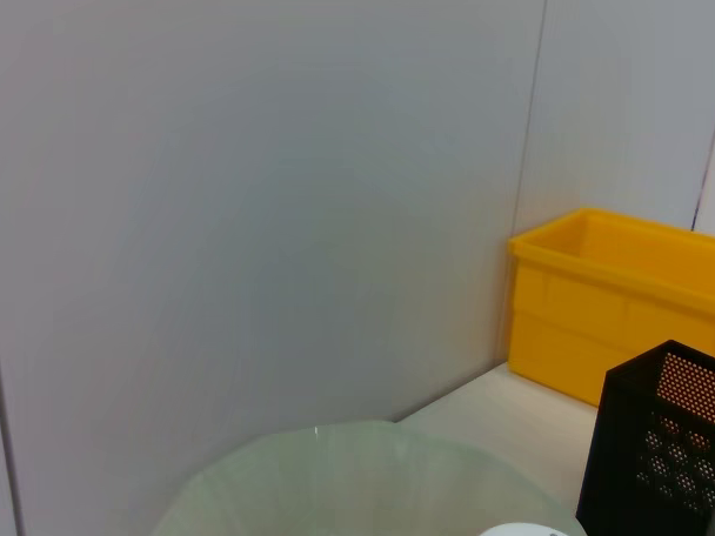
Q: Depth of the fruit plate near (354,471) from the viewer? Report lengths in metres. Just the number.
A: 0.422
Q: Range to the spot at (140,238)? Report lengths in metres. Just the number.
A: 0.328
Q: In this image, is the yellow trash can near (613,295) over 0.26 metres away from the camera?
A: Yes.
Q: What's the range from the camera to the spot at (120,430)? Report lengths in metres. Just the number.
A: 0.353
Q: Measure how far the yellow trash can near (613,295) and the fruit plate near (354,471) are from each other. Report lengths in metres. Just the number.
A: 0.233
